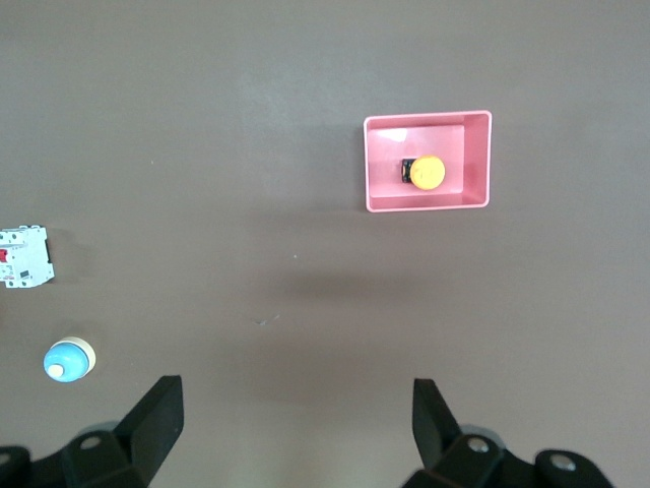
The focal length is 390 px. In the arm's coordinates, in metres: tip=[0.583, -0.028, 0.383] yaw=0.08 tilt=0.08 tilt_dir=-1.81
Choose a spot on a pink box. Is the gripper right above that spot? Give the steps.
Pink box: at (454, 136)
Where the gripper would land: (324, 234)
Error right in the picture ≈ 0.172 m
Error up in the picture ≈ 0.129 m
Picture right, in the arm's axes = (cos(yaw), sin(yaw)) = (cos(0.08), sin(0.08)) = (0.997, 0.080)
Picture up, in the arm's axes = (-sin(yaw), cos(yaw)) = (-0.080, 0.997)
Move = error right × picture right + error up × picture up = 0.172 × (0.997, 0.080) + 0.129 × (-0.080, 0.997) = (0.161, 0.142) m
Goal = tip + move = (0.583, -0.028) + (0.161, 0.142) = (0.744, 0.114) m
Distance to move = √(0.161² + 0.142²) = 0.215 m
Lined up (within 0.02 m)? 0.215 ≥ 0.02, so no
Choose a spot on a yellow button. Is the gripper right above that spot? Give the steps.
Yellow button: at (428, 168)
Where the gripper would land: (324, 234)
Error right in the picture ≈ 0.120 m
Error up in the picture ≈ 0.089 m
Picture right, in the arm's axes = (cos(yaw), sin(yaw)) = (cos(0.08), sin(0.08)) = (0.997, 0.080)
Picture up, in the arm's axes = (-sin(yaw), cos(yaw)) = (-0.080, 0.997)
Move = error right × picture right + error up × picture up = 0.120 × (0.997, 0.080) + 0.089 × (-0.080, 0.997) = (0.113, 0.098) m
Goal = tip + move = (0.583, -0.028) + (0.113, 0.098) = (0.696, 0.070) m
Distance to move = √(0.113² + 0.098²) = 0.150 m
Lined up (within 0.02 m)? 0.150 ≥ 0.02, so no
